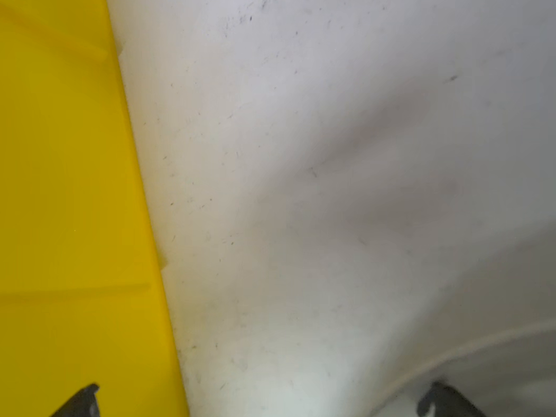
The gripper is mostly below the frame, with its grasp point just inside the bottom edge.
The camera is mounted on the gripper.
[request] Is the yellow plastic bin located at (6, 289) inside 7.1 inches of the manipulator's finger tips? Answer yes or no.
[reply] yes
